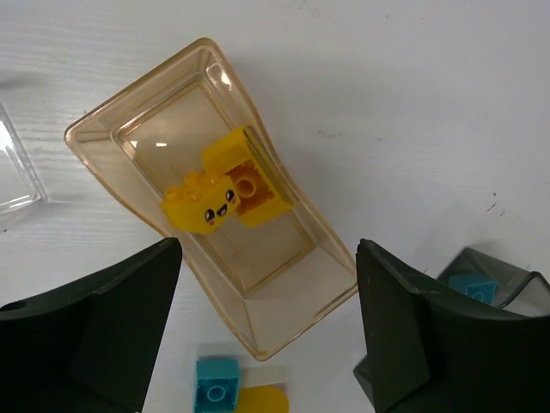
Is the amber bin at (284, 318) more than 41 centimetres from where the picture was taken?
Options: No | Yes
No
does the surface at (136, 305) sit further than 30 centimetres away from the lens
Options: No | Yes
No
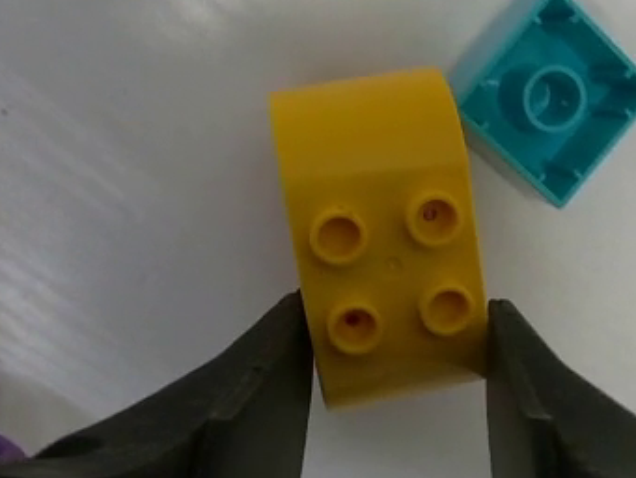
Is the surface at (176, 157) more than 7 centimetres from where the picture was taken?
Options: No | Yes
Yes
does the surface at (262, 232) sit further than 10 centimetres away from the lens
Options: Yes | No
Yes
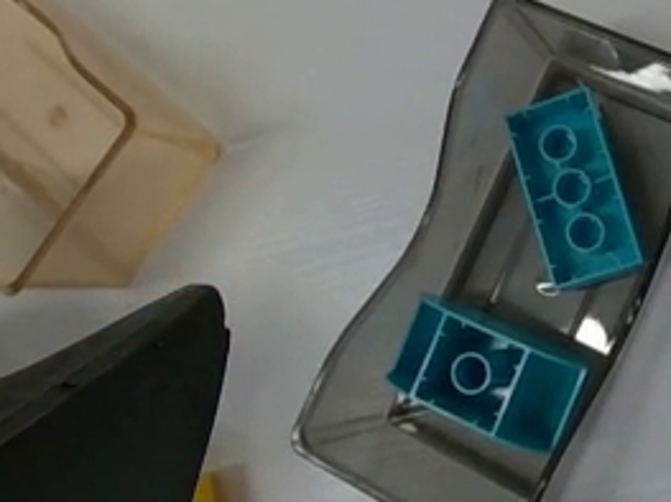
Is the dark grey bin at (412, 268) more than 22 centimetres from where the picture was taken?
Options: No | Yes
Yes
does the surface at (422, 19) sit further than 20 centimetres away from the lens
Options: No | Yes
Yes
